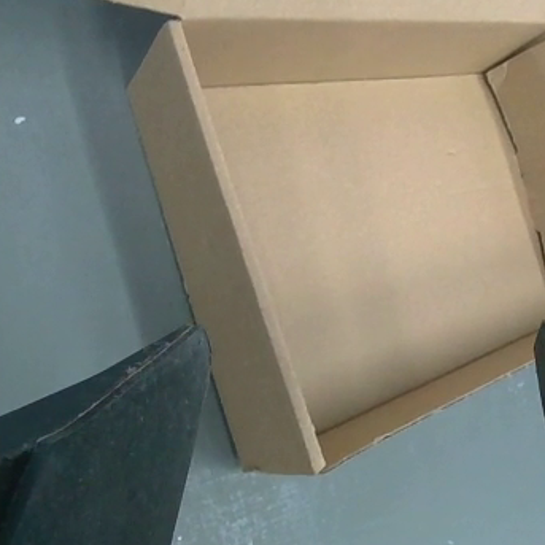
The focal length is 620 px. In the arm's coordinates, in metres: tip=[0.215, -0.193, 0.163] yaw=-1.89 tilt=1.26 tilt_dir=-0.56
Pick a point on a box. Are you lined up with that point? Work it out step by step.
Box: pixel (386, 189)
Going straight down, the gripper lands at: (167, 391)
Offset right in the image: about 0.113 m
Offset up in the image: about 0.121 m
Image right, in the arm's axes = (cos(yaw), sin(yaw)) = (cos(-1.89), sin(-1.89)) = (-0.314, -0.949)
Image up, in the arm's axes = (-sin(yaw), cos(yaw)) = (0.949, -0.314)
Move = offset right * image right + offset up * image up = 0.113 * (-0.314, -0.949) + 0.121 * (0.949, -0.314) = (0.079, -0.145) m
Goal = tip + move = (0.215, -0.193) + (0.079, -0.145) = (0.294, -0.338) m
Distance to move = sqrt(0.079^2 + (-0.145)^2) = 0.165 m
Lined up (within 0.02 m)? 0.165 >= 0.02, so no
